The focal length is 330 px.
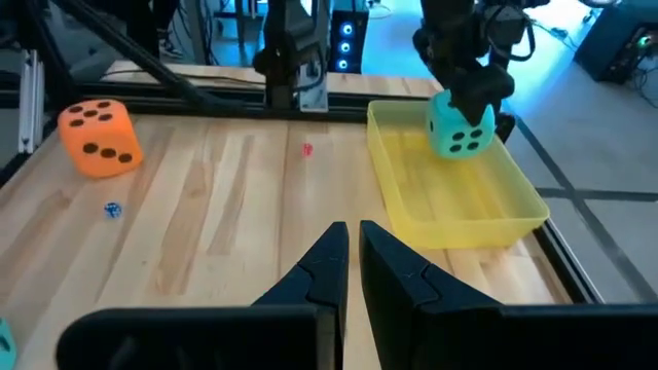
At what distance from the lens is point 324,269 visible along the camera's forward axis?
2.86 inches

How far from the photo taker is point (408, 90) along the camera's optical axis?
2.337 ft

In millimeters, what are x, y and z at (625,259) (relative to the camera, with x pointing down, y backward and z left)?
(345, -1485, -1340)

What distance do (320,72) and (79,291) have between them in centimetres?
48.8

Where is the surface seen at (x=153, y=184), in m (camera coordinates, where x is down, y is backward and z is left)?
(0.002, -0.468, 0.243)

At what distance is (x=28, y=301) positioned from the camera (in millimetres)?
341

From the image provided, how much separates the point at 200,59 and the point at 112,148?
129.6 centimetres

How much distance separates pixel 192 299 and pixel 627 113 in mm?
3194

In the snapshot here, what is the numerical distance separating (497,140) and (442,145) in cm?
8.7

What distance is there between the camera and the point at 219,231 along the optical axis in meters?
0.42

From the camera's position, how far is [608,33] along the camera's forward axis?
8.784ft

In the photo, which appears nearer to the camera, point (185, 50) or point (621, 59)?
point (185, 50)

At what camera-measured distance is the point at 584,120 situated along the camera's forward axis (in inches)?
90.89

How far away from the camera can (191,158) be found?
1.680ft

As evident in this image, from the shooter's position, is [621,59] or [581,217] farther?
[621,59]

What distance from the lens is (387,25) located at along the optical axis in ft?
10.59

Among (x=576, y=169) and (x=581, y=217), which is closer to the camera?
(x=581, y=217)

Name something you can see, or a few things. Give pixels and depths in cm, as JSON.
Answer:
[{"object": "die", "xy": [460, 122], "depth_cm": 46.4}]
